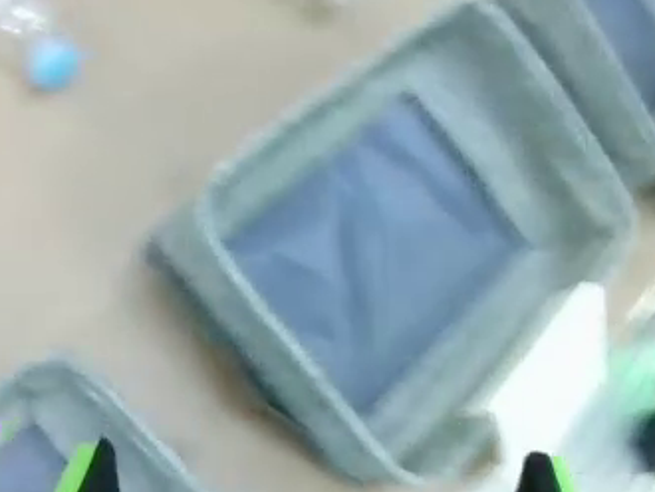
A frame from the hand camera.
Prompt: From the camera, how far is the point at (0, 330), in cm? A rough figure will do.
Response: 42

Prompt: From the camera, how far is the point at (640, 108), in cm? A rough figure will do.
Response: 55

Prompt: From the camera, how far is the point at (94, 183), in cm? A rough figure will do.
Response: 47

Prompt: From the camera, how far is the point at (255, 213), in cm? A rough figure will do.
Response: 48

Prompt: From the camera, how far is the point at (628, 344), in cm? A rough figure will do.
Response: 79

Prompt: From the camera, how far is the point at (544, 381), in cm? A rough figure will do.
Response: 46

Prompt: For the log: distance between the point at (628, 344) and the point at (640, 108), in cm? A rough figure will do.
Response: 34

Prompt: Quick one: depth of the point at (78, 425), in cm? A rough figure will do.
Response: 39

